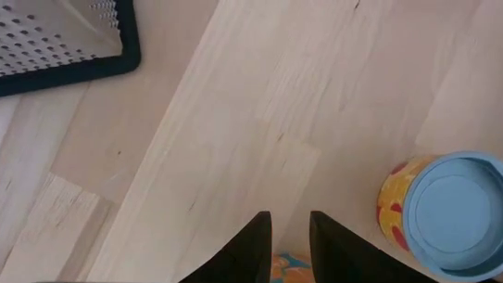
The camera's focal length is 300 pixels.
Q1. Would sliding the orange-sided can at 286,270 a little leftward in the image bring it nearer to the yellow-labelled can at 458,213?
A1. no

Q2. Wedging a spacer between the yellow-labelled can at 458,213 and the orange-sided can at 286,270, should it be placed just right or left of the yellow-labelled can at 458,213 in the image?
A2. left

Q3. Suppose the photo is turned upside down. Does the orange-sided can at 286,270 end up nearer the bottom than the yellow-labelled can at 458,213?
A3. no

